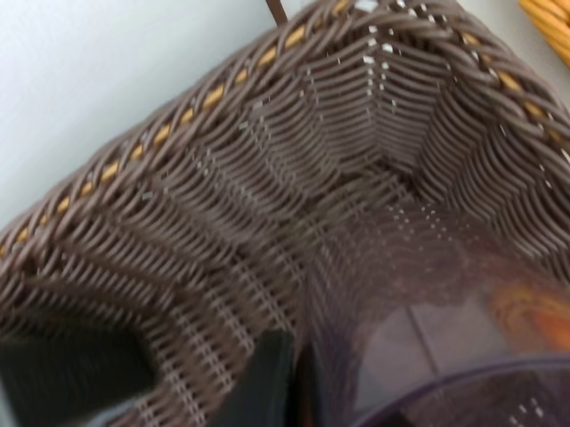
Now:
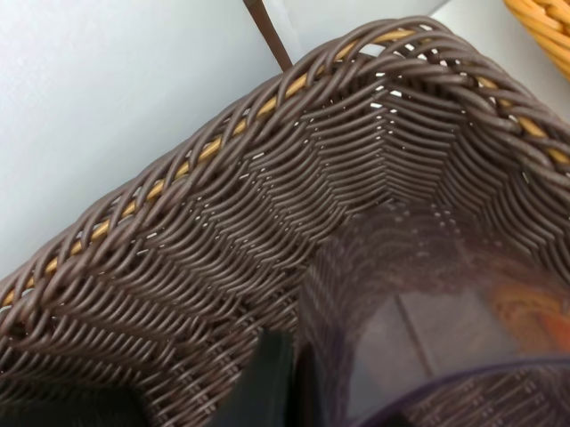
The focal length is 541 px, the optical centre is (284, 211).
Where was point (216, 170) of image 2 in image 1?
[218, 117]
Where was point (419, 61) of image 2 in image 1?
[410, 17]
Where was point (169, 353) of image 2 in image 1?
[169, 297]
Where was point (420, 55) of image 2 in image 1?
[411, 10]
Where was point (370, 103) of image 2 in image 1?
[362, 57]
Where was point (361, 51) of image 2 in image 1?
[356, 6]
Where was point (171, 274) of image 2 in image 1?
[173, 219]
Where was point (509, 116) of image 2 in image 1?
[490, 71]
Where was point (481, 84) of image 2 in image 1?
[465, 40]
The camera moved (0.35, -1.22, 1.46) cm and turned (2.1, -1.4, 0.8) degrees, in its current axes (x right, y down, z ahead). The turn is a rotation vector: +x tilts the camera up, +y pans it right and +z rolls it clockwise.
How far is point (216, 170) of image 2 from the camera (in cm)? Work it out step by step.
In image 1: (218, 117)
Lens distortion: small
With the camera's turn undone = (218, 117) rotated by (-2.1, 1.4, -0.8) degrees = (231, 138)
Shift in y = 138 − 170 = -32 px
Pixels from centre = 138 − 211 = -73 px
Depth = (focal length × move down − pixels from centre × move ahead) / shift = (541 × (-1.22) − (-73) × 1.46) / (-32) = (-660.02 − (-106.58)) / (-32) = -553.44 / (-32) = 17.3 cm
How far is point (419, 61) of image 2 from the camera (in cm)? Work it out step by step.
In image 1: (410, 17)
Lens distortion: small
With the camera's turn undone = (410, 17) rotated by (-2.1, 1.4, -0.8) degrees = (420, 36)
Shift in y = 36 − 61 = -25 px
Pixels from centre = 36 − 211 = -175 px
Depth = (focal length × move down − pixels from centre × move ahead) / shift = (541 × (-1.22) − (-175) × 1.46) / (-25) = (-660.02 − (-255.5)) / (-25) = -404.52 / (-25) = 16.2 cm
